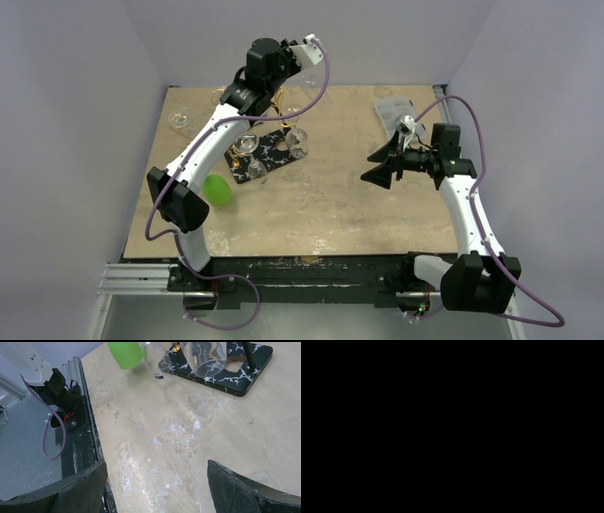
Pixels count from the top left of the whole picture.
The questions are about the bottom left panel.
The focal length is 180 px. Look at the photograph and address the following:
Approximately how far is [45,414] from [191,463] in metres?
0.587

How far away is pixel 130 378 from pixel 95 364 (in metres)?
0.216

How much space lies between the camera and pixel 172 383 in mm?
502

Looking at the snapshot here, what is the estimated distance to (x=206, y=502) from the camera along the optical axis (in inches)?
12.73

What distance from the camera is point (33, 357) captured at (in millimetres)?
458

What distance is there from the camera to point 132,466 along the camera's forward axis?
0.427 metres

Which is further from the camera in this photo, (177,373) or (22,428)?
(22,428)

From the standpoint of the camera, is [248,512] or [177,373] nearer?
[248,512]

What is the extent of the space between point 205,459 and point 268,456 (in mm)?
112

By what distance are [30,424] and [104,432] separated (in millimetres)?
373

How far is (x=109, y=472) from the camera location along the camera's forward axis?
0.445m

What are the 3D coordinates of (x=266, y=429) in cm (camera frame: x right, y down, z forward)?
(22.3, 0.4, 34.1)

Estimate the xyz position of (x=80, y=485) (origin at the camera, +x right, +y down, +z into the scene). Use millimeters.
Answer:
(-37, 31, 98)

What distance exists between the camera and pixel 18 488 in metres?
0.555

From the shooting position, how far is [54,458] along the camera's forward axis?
0.550m

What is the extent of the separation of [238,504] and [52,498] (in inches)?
3.33

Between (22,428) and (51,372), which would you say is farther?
(22,428)

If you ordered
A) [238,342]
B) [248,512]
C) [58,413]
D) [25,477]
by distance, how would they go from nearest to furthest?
[248,512]
[238,342]
[25,477]
[58,413]

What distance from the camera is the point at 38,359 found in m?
0.472

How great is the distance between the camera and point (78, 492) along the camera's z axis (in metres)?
0.096

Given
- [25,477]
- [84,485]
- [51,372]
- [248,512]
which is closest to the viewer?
[248,512]

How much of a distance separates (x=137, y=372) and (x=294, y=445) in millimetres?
452

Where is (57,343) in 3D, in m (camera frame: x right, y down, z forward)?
(-0.371, -0.335, 0.752)
